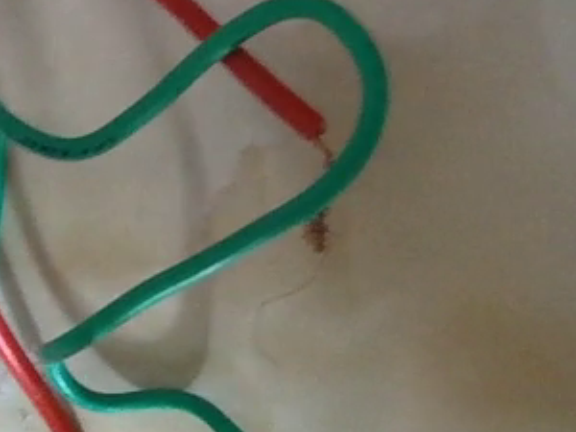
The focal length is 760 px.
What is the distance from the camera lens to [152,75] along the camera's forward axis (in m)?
0.098

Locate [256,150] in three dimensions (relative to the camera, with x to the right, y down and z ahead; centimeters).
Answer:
(-0.4, -0.8, 9.8)

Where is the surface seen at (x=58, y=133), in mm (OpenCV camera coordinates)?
(-32, -11, 104)

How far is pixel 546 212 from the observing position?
91 mm

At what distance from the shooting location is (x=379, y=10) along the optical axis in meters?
0.090

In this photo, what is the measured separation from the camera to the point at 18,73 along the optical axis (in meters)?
0.103

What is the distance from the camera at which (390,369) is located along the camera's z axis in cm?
10.0

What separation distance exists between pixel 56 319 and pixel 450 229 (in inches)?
2.29

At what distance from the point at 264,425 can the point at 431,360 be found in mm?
25

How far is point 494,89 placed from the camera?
89 mm

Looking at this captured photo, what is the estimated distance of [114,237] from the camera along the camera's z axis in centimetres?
10.5

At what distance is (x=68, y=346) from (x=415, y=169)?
56 mm

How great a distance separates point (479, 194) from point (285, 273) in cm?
2.7

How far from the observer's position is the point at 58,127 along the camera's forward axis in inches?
4.07
